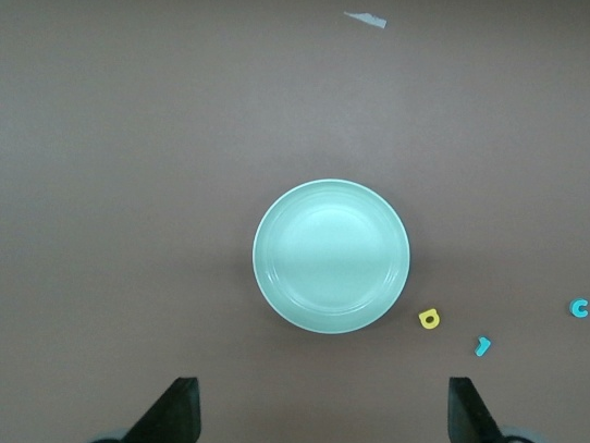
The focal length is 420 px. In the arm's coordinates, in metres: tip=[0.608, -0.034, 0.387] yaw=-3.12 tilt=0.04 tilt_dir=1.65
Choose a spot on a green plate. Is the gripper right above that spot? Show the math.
Green plate: pixel (330, 241)
Going straight down, the gripper lands at: (343, 235)
Error right in the picture: about -0.017 m
Error up in the picture: about -0.007 m
Picture right, in the arm's axes = (cos(yaw), sin(yaw)) = (cos(-3.12), sin(-3.12)) = (-1.000, -0.022)
Picture up, in the arm's axes = (-sin(yaw), cos(yaw)) = (0.022, -1.000)
Move = error right * picture right + error up * picture up = -0.017 * (-1.000, -0.022) + (-0.007) * (0.022, -1.000) = (0.017, 0.007) m
Goal = tip + move = (0.608, -0.034) + (0.017, 0.007) = (0.625, -0.027) m
Distance to move = sqrt(0.017^2 + 0.007^2) = 0.018 m
Lined up (within 0.02 m)? 0.018 < 0.02, so yes
